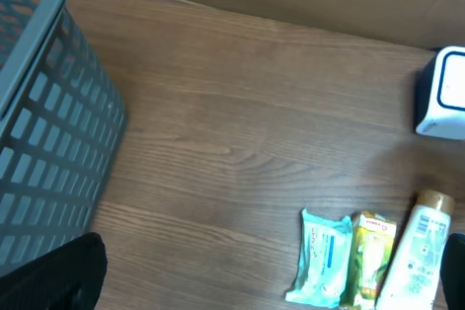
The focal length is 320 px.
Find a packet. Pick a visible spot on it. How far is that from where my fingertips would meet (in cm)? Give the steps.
Where the fingertips would meet: at (264, 251), depth ≈ 9.5 cm
Packet: at (327, 235), depth ≈ 44.6 cm
Ahead = object depth - fingertip depth = 44.6 - 9.5 = 35.1 cm
Right of the fingertips ≈ 8.4 cm
Down from the fingertips ≈ 10.1 cm
Total distance = sqrt(ahead^2 + right^2 + down^2) = sqrt(35.1^2 + 8.4^2 + 10.1^2) = 37.5 cm
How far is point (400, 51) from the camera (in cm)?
57.1
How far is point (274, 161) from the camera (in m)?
0.51
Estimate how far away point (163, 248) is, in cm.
46.9
